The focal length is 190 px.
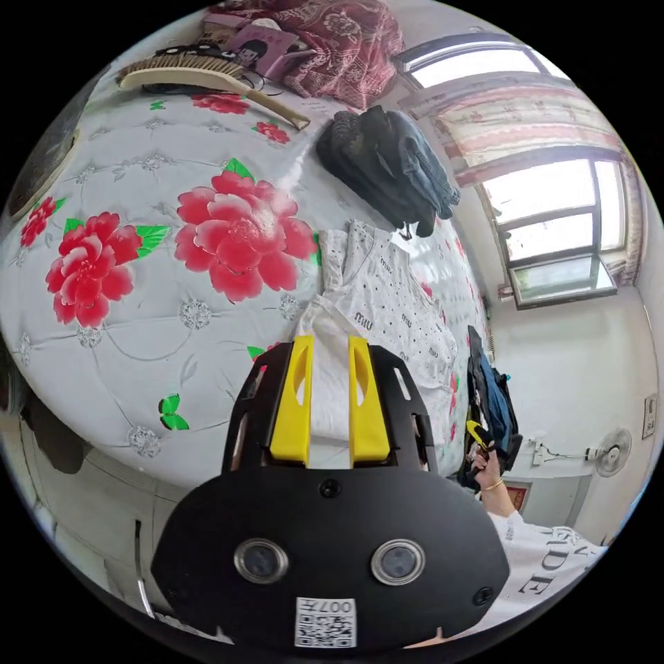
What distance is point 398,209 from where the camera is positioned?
1.494ft

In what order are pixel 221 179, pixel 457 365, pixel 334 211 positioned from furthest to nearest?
1. pixel 457 365
2. pixel 334 211
3. pixel 221 179

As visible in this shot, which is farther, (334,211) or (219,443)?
(334,211)

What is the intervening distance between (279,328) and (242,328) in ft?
0.155

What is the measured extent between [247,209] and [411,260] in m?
0.483

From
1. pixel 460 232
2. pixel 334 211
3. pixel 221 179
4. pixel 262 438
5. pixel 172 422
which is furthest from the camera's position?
pixel 460 232

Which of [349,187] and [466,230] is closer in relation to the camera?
[349,187]

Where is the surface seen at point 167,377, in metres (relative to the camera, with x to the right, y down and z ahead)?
(-0.160, 0.039, 0.144)

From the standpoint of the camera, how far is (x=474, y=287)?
4.960 ft

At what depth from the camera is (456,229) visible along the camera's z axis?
4.459ft

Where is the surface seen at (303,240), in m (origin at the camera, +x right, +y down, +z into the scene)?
(-0.047, -0.148, 0.273)

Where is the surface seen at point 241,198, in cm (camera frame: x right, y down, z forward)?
(-12.8, -19.3, 21.1)

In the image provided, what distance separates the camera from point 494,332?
1878 millimetres

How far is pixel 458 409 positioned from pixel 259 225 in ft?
2.991

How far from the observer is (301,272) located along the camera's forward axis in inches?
10.45

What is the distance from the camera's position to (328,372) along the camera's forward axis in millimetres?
278

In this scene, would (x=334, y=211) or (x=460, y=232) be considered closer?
(x=334, y=211)

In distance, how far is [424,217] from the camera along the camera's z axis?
1.463 ft

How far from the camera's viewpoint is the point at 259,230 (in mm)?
227

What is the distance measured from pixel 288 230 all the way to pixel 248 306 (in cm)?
13.3

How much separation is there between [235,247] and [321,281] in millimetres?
134

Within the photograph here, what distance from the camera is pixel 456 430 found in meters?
0.668

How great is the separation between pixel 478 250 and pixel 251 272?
2.174m
